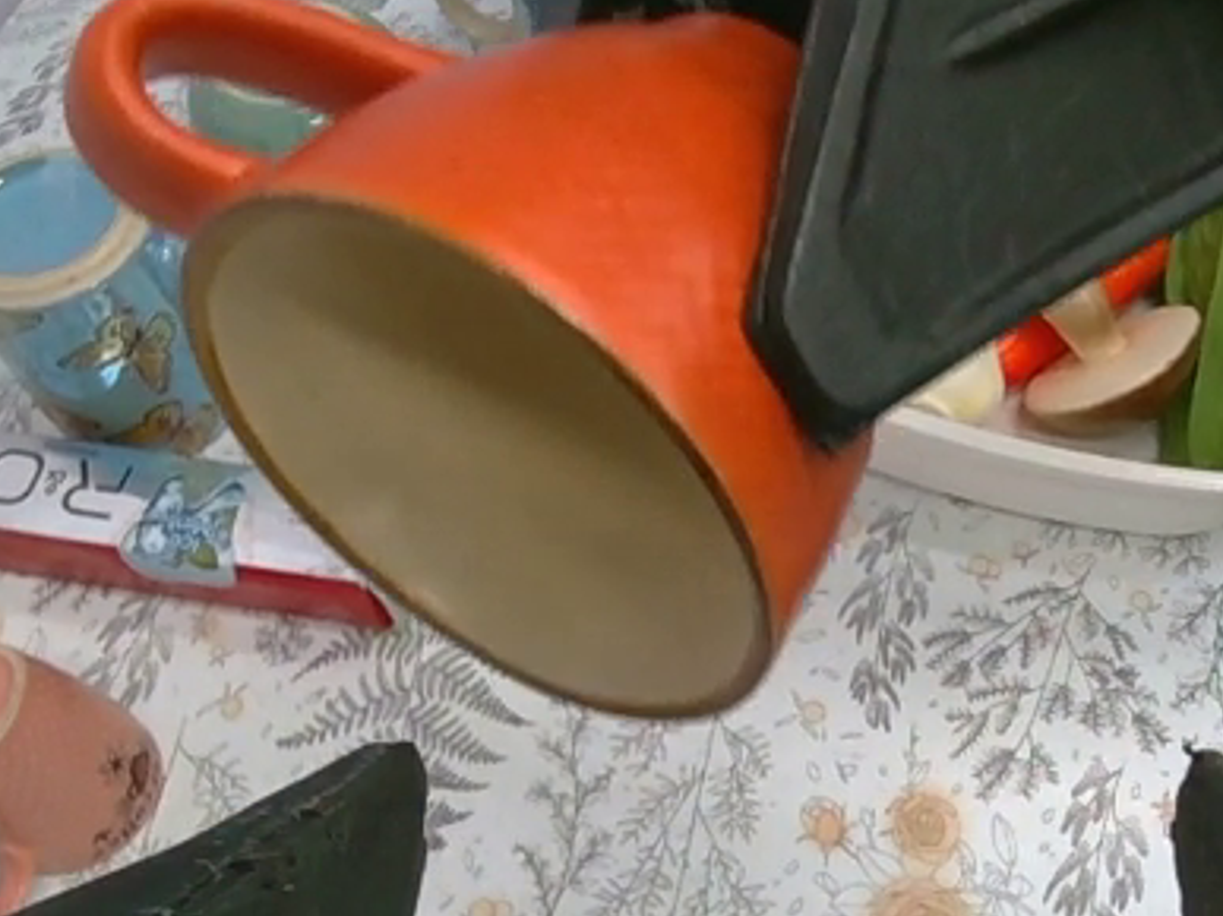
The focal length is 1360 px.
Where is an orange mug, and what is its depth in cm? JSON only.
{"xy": [462, 285], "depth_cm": 10.7}
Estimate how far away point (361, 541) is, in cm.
13.9
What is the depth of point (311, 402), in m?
0.127
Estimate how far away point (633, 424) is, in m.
0.114
